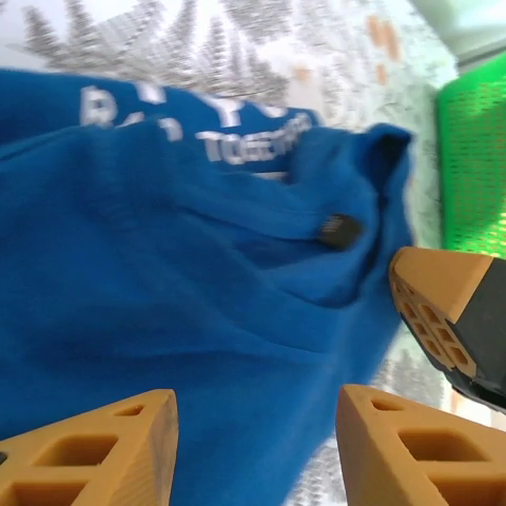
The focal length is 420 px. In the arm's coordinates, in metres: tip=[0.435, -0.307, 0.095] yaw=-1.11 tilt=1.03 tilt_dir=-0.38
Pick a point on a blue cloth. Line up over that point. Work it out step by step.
Blue cloth: at (128, 265)
Spot straight below the gripper: (132, 388)
Gap right in the picture ≈ -0.009 m
Gap up in the picture ≈ 0.037 m
Picture right, in the arm's axes = (cos(yaw), sin(yaw)) = (cos(-1.11), sin(-1.11)) = (0.445, -0.896)
Picture up, in the arm's axes = (-sin(yaw), cos(yaw)) = (0.896, 0.445)
Move = gap right · picture right + gap up · picture up = -0.009 · (0.445, -0.896) + 0.037 · (0.896, 0.445) = (0.029, 0.025) m
Goal = tip + move = (0.435, -0.307) + (0.029, 0.025) = (0.464, -0.282) m
Distance to move = √(0.029² + 0.025²) = 0.038 m
Lined up before moving (within 0.02 m)? 0.038 ≥ 0.02, so no
